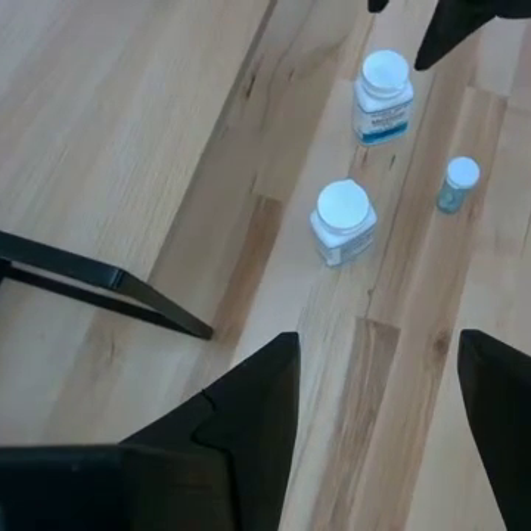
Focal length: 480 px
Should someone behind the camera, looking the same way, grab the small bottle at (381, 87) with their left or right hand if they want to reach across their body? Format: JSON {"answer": "left"}
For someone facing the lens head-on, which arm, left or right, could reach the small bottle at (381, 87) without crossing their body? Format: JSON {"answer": "left"}
